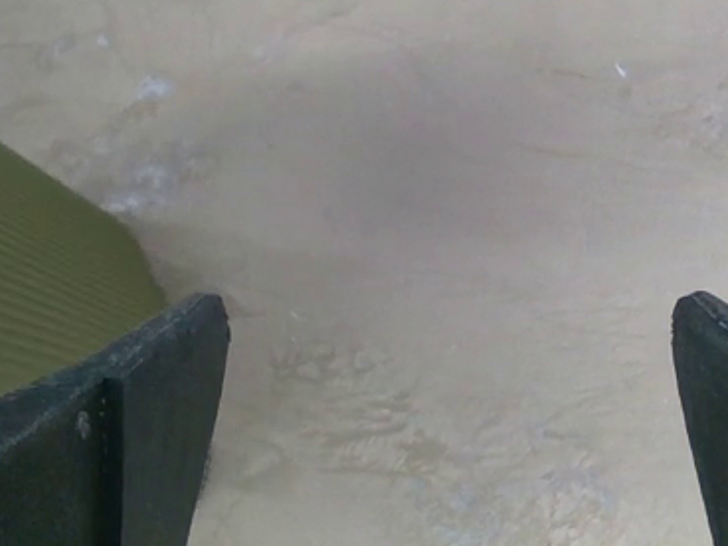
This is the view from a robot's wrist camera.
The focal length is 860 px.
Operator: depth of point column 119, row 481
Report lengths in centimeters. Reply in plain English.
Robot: The range from the camera to point column 119, row 481 is 10.7 centimeters.
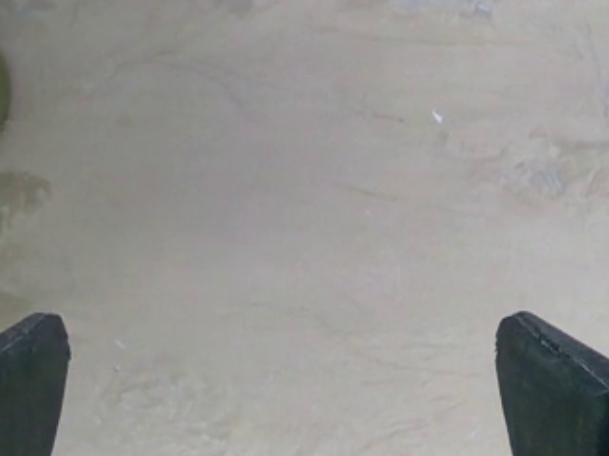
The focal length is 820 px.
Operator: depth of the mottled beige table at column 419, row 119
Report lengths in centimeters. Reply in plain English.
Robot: The range from the camera to the mottled beige table at column 419, row 119 is 44.3 centimeters.
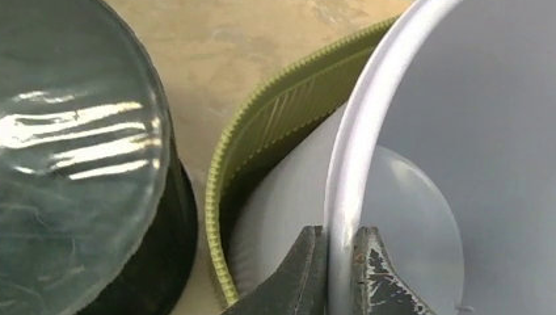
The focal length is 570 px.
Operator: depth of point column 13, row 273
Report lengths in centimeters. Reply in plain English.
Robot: The range from the camera to point column 13, row 273 is 24.5 centimeters.
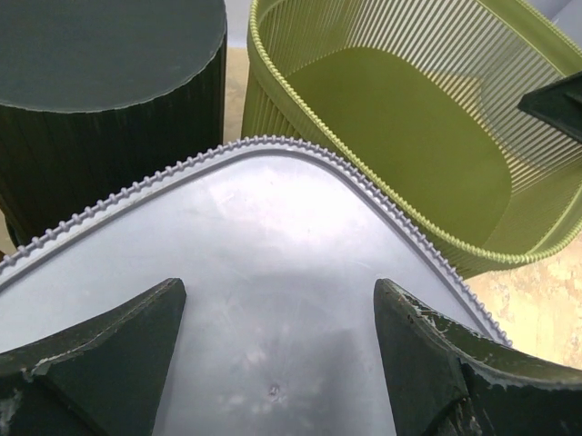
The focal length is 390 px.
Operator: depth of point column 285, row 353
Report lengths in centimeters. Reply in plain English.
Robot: The range from the camera to point column 285, row 353 is 15.2 centimeters.
